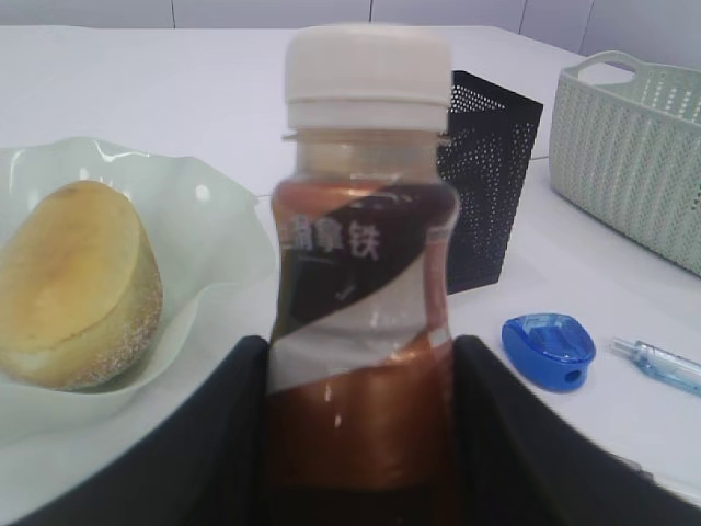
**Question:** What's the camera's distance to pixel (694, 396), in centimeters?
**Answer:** 27.5 cm.

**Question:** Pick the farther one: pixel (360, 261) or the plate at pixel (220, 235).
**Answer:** The plate at pixel (220, 235).

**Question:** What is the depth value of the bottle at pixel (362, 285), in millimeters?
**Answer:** 92 mm.

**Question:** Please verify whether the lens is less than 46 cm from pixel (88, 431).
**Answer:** Yes.

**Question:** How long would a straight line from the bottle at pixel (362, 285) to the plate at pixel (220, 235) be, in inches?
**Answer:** 8.7 in.

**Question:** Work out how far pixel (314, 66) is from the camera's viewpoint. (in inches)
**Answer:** 3.6 in.

